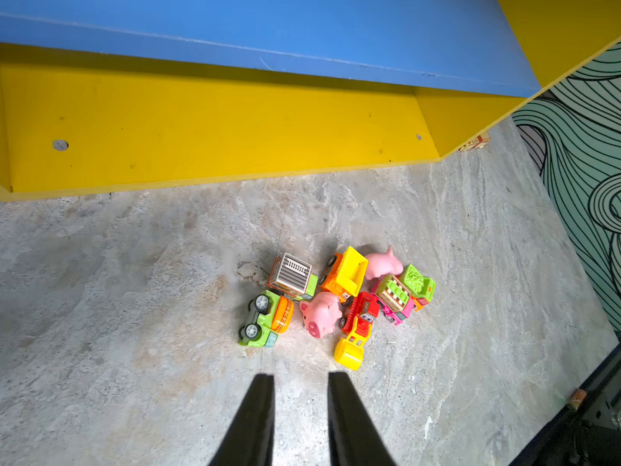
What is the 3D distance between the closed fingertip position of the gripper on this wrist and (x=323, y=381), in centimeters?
17.7

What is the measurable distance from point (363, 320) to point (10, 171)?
30.9 cm

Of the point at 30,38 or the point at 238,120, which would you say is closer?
the point at 30,38

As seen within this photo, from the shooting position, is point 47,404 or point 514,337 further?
point 514,337

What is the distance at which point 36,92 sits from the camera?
205 mm

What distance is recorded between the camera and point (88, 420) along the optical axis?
17.6cm

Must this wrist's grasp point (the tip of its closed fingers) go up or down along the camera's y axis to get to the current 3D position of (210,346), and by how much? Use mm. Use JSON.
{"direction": "down", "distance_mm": 39}

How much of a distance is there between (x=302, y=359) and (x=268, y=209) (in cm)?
14.5

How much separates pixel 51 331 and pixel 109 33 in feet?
0.617

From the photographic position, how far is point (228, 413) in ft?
0.692

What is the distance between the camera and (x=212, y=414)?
0.675 ft

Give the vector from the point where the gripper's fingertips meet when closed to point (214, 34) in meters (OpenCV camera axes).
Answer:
(-0.045, -0.147, 0.038)

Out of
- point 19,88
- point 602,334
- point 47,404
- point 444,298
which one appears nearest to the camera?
point 47,404

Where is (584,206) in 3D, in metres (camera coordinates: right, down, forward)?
(0.564, -0.051, 0.561)

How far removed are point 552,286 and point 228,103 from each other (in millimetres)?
580

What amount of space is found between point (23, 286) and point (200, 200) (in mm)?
137

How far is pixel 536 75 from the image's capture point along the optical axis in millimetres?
304

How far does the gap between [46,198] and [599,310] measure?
0.828m

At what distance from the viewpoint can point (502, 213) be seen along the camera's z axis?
46.3 cm

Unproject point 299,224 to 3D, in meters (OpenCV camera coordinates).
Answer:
(-0.013, -0.009, 0.289)

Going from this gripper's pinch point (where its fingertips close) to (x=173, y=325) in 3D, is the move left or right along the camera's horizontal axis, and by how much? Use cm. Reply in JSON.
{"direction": "left", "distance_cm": 11.1}

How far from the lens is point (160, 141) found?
0.777ft

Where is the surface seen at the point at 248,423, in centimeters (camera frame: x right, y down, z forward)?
(-1.6, 4.7, 6.8)

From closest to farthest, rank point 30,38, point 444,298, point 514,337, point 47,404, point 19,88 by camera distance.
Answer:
point 30,38 → point 47,404 → point 19,88 → point 444,298 → point 514,337

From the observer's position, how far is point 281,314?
8.89 inches

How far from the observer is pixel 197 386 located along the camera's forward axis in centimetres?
20.7

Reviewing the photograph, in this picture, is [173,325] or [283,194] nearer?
[173,325]
